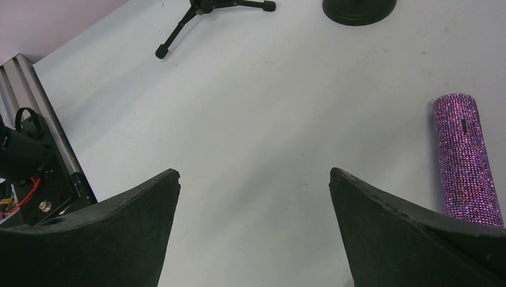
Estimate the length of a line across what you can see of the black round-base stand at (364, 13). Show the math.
True size ≈ 9.3 cm
Opposite edges: (325, 13), (389, 13)
Size in the image = 389 - 325 = 64 px
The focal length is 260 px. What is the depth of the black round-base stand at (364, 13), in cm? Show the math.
Depth = focal length * true size / size in the image = 260 * 9.3 / 64 = 37.8 cm
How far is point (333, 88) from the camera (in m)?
0.343
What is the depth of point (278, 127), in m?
0.333
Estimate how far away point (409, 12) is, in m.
0.377
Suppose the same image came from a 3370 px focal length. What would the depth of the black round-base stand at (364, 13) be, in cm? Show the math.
Depth = focal length * true size / size in the image = 3370 * 9.3 / 64 = 489.7 cm
